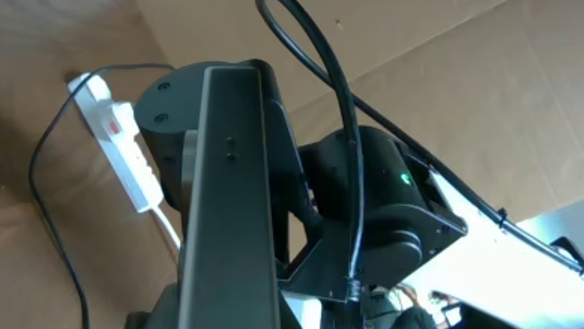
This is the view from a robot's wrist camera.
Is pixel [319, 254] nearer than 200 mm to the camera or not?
nope

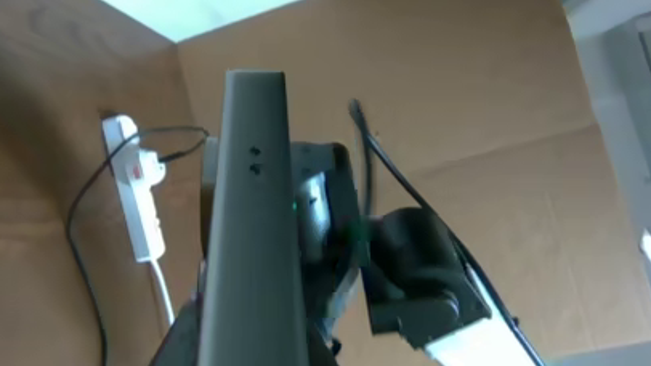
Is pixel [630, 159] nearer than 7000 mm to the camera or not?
yep

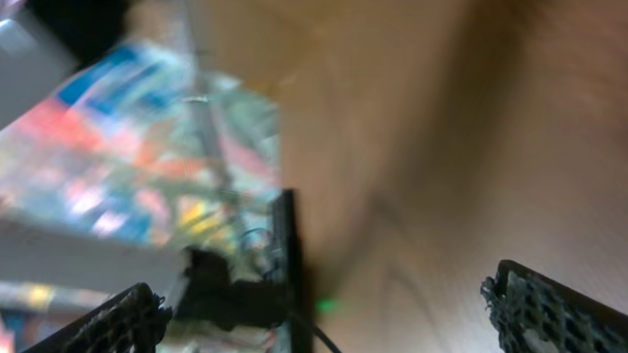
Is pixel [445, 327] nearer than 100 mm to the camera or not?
nope

